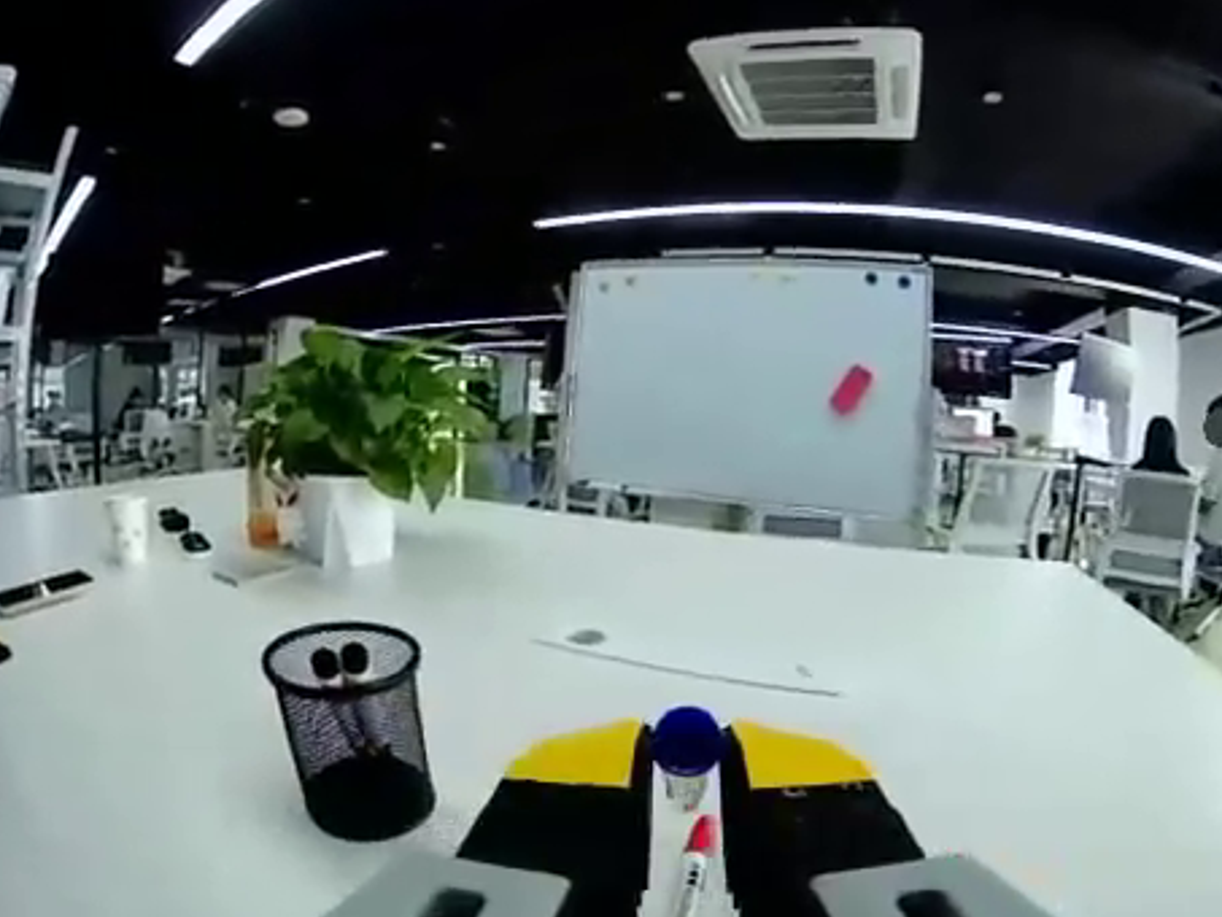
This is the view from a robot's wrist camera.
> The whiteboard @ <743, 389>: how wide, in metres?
about 0.599 metres
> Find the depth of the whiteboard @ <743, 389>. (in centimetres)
about 132.9 centimetres
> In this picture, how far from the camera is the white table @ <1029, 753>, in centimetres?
about 31.9 centimetres
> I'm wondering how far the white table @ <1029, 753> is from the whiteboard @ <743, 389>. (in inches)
about 42.9 inches
